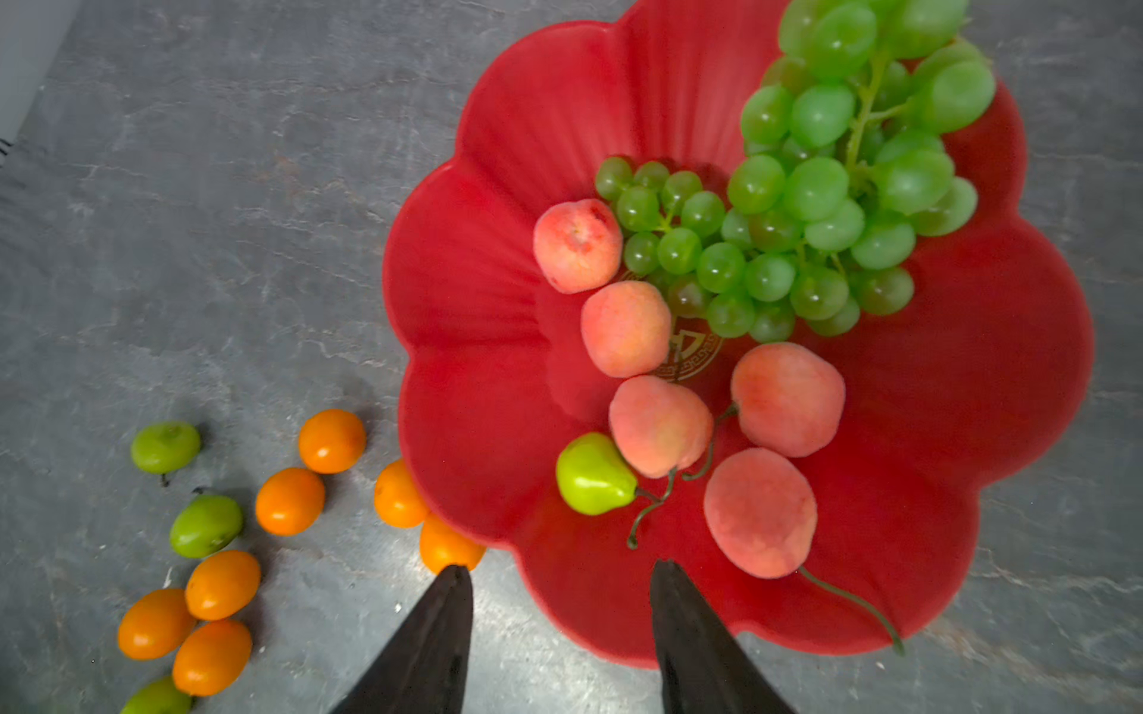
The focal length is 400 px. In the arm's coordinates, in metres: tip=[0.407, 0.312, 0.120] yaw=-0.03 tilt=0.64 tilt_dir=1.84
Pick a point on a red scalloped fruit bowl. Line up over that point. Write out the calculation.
Red scalloped fruit bowl: pixel (556, 112)
Spot straight below the gripper: (600, 512)
Error right in the picture ≈ -0.020 m
Error up in the picture ≈ 0.173 m
Picture right, in the arm's axes = (cos(yaw), sin(yaw)) = (cos(-0.03), sin(-0.03)) = (1.000, -0.030)
Picture up, in the arm's axes = (-sin(yaw), cos(yaw)) = (0.030, 1.000)
Move = error right · picture right + error up · picture up = -0.020 · (1.000, -0.030) + 0.173 · (0.030, 1.000) = (-0.015, 0.174) m
Target = tip + move = (0.407, 0.312) + (-0.015, 0.174) = (0.392, 0.486) m
Distance to move = √((-0.015)² + 0.174²) = 0.175 m
Lined up before the move (within 0.02 m)? 0.175 ≥ 0.02, so no
